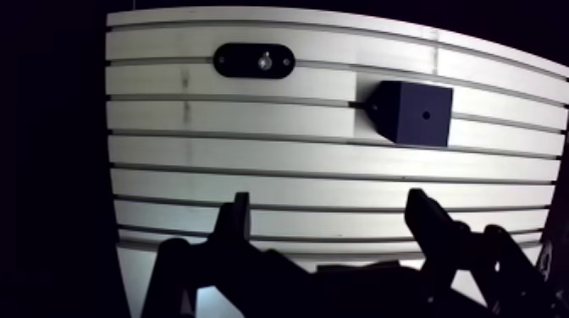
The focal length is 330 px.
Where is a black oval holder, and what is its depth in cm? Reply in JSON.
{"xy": [236, 62], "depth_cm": 39.6}
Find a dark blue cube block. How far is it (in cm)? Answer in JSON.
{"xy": [399, 118], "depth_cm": 35.7}
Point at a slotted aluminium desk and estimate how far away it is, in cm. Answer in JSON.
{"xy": [253, 173], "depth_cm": 45.0}
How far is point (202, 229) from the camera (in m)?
0.467
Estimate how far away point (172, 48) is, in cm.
40.2
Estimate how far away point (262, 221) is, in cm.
46.4
